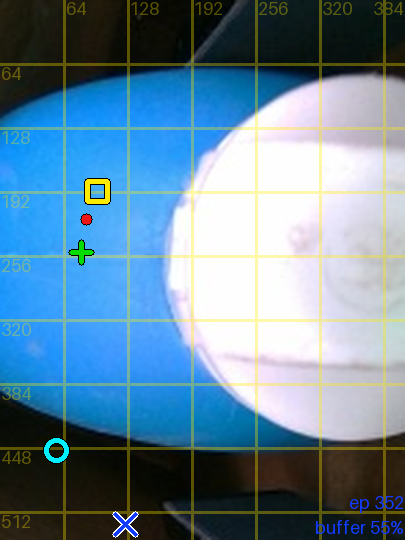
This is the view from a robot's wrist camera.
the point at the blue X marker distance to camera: 6 inches
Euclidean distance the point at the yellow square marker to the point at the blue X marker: 4 inches
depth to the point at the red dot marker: 3 inches
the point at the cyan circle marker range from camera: 8 inches
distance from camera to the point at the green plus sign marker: 3 inches
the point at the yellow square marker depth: 3 inches
